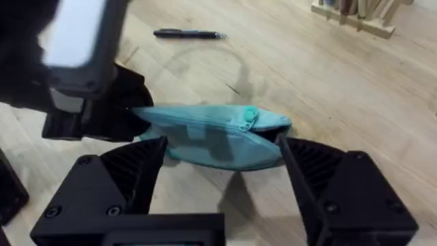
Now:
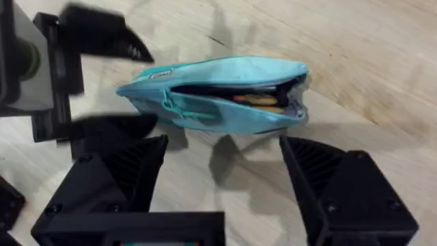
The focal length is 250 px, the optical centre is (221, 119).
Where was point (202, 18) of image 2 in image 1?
[225, 69]
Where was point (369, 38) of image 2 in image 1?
[365, 109]
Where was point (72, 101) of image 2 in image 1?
hidden
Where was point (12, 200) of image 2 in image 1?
[17, 197]
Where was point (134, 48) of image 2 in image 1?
moved
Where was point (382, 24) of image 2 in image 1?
[378, 100]
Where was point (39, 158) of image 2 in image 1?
[54, 163]
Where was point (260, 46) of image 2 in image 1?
[269, 100]
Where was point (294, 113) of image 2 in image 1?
hidden
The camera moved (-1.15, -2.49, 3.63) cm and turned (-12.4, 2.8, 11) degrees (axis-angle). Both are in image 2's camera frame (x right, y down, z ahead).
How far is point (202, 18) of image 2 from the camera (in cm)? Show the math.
In image 1: (225, 69)
Lens distortion: small
With the camera's turn undone = (225, 69) rotated by (12.4, -2.8, -11) degrees = (197, 11)
Parallax in y = 11 - 18 = -7 px, too small to triangulate
Estimated depth ≈ 36.3 cm
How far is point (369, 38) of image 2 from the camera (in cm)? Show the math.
In image 1: (365, 109)
Lens distortion: small
With the camera's turn undone = (365, 109) rotated by (12.4, -2.8, -11) degrees = (345, 28)
Parallax in x = 345 - 369 = -24 px
Pixels from centre = 345 - 221 = 124 px
Depth = (focal length · move right - pixels from centre · move ahead) / parallax = (250 · (-1.15) - 124 · 3.63) / (-24) = (-287.5 - 450.12) / (-24) = -737.62 / (-24) = 30.7 cm
